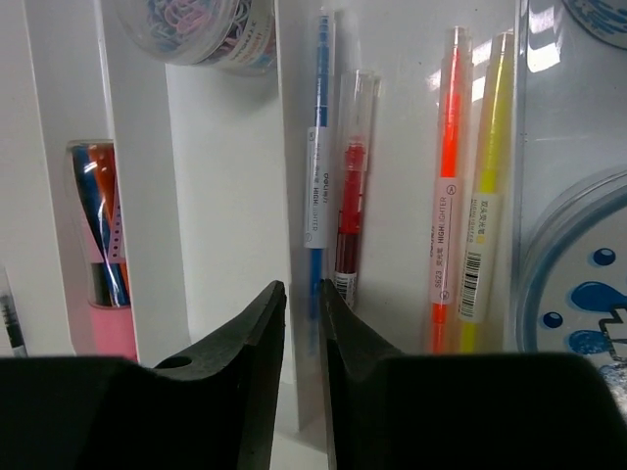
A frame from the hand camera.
Would the gripper still be short of the blue pen @ 318,176 after advancing 2 centimeters in the direction it points? Reply YES or NO.
=> YES
depth from camera for the orange highlighter @ 448,176
=> 14.2 centimeters
left or right of the gripper, the orange highlighter @ 448,176?
=> Right
So if I just push forward from here, do I pass within 5 centimeters of the blue pen @ 318,176? Reply YES or NO.
=> YES
Robot, how far forward along the gripper's pointing direction is the red pen @ 350,187 from your fingertips?
=> 3.9 centimeters
Find the distance between the yellow highlighter @ 485,176 and the camera.
=> 13.6 centimeters
How far must I translate sideways so my jaws align with the yellow highlighter @ 485,176?
=> Right: 6.5 centimeters
How far does the red pen @ 350,187 sit to either side of the jaws?
=> Right: 2.0 centimeters
